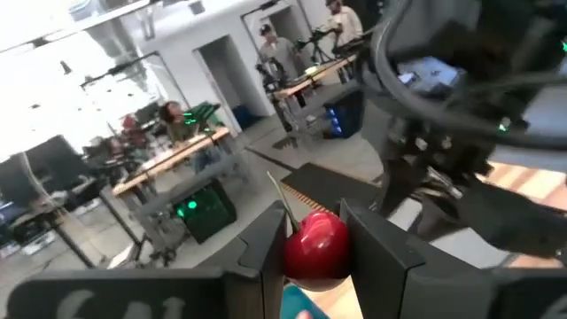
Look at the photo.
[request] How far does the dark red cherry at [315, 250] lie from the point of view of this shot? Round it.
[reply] 9 centimetres
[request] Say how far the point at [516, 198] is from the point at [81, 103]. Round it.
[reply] 477 centimetres
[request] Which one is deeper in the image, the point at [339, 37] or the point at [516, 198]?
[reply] the point at [339, 37]
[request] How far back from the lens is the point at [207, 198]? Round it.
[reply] 277 centimetres
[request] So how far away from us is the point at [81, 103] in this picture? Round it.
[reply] 386 centimetres
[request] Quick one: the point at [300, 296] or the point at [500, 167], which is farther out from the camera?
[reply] the point at [500, 167]
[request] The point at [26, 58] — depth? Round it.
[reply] 357 centimetres
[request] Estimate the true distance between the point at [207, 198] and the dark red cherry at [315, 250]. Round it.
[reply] 281 centimetres
